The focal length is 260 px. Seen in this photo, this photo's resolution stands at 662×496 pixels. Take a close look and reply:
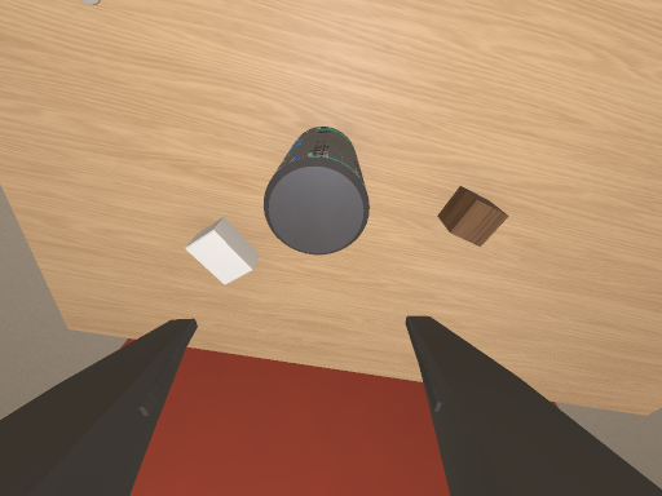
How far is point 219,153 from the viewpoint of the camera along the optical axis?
260mm

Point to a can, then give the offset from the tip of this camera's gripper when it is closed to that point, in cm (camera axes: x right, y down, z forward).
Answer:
[318, 194], offset (0.3, -5.7, 6.2)

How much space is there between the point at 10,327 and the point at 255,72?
206.0 cm

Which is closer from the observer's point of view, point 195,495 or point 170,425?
point 195,495

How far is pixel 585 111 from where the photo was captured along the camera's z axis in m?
0.236

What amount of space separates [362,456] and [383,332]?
0.291 metres

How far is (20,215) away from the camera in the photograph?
300mm

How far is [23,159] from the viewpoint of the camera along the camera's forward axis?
266mm

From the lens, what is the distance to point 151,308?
37.9 cm

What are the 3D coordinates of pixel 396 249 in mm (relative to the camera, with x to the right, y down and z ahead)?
(79, 2, 319)

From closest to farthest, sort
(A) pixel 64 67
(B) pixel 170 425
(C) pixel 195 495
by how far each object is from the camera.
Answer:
(A) pixel 64 67, (C) pixel 195 495, (B) pixel 170 425

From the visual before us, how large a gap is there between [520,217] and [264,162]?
0.285 metres

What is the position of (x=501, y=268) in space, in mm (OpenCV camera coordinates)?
(214, 25, 332)

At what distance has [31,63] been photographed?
223 mm

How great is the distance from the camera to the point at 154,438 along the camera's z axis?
0.455 m

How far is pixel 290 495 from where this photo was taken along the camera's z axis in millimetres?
435

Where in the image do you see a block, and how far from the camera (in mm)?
(223, 251), 283 mm

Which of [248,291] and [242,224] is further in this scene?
[248,291]

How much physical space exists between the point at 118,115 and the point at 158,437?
51.2 centimetres
